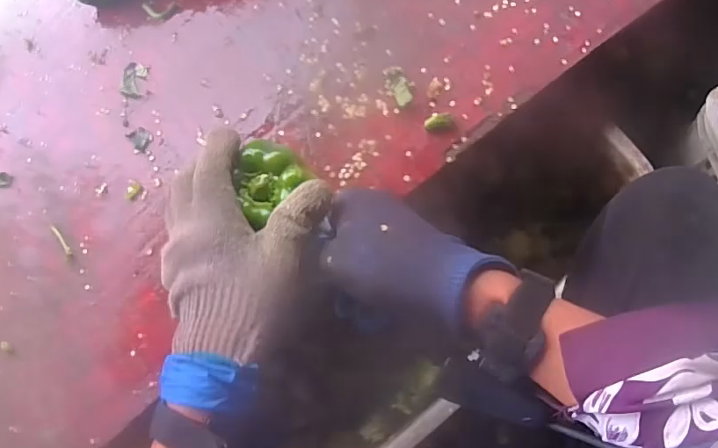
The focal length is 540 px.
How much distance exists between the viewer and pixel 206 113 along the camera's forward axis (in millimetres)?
457

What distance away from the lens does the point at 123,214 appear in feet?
1.486

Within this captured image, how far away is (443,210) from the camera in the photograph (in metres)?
0.643

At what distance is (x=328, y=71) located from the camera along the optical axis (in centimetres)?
44.4

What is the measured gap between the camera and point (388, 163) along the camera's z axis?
0.411 metres

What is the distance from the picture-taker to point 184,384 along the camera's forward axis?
0.976 feet

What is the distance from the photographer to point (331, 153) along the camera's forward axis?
42.9 cm

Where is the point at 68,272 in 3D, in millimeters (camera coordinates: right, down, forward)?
(-268, 40, 446)

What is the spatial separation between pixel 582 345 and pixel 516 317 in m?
0.040

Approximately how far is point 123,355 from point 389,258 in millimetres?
264

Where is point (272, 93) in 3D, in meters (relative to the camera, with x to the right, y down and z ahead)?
(-0.074, -0.111, 0.449)

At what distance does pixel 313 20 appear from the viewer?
0.461 meters

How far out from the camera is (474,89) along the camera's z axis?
16.35 inches

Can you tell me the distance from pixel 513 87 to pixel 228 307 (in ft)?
0.897

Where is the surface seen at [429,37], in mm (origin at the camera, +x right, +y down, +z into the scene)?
(57, -157, 434)
